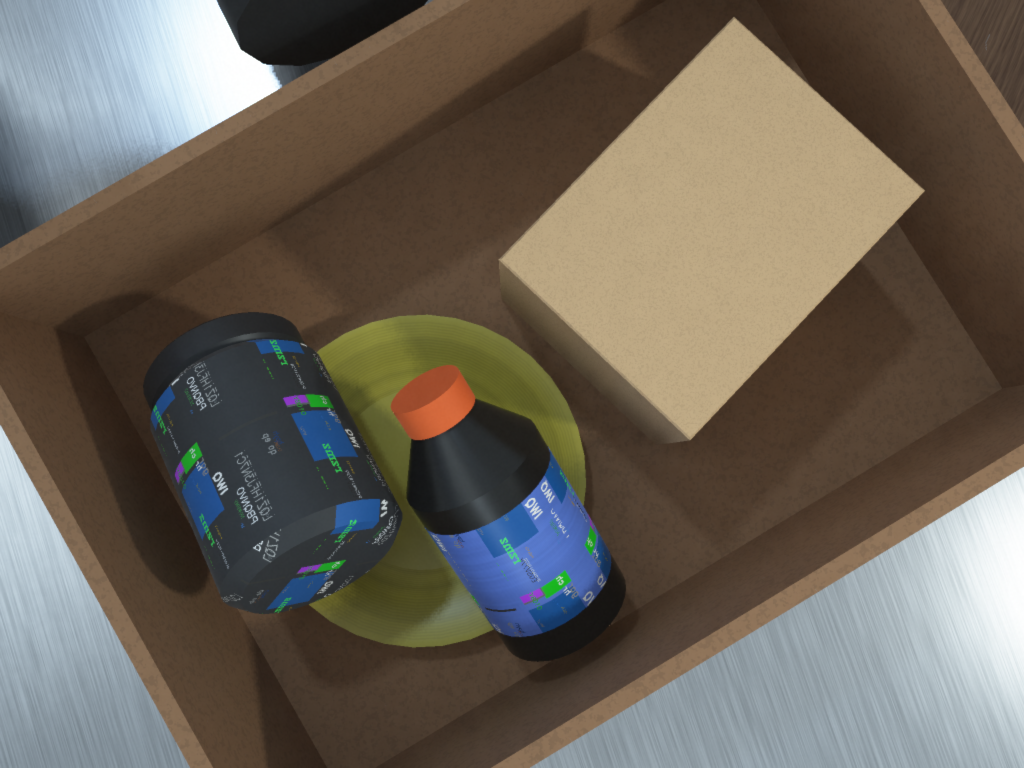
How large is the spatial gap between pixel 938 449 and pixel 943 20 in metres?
0.18

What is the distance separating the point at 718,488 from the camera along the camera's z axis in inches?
19.22

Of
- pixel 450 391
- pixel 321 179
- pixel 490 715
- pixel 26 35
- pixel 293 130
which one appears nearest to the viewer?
pixel 450 391

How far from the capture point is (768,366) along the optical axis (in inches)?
19.40

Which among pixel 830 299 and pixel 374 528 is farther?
pixel 830 299

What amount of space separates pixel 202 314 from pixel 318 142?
0.12 m

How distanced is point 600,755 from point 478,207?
0.876 ft

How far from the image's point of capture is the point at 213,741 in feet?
1.24

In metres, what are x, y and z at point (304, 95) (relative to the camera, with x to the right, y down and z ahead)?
(-0.077, -0.108, 0.384)

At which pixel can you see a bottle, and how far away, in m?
[506,519], 0.387 m

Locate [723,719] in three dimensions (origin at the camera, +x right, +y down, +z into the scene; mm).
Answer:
(100, 158, 484)

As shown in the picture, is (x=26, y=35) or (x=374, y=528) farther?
(x=26, y=35)

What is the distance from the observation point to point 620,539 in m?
0.49

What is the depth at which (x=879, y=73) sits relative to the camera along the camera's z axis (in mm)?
440

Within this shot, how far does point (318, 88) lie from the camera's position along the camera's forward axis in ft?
1.26

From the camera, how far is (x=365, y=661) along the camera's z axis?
1.582 ft

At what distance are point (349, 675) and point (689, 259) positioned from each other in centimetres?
24.9

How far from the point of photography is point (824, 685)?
485 millimetres
